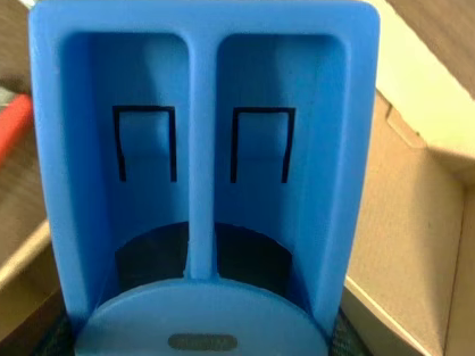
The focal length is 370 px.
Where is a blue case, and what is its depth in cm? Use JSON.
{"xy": [203, 92], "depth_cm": 5.5}
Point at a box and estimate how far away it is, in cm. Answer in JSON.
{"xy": [436, 299], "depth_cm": 19.7}
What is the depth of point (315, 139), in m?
0.07
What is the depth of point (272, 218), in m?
0.07
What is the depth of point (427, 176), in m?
0.24
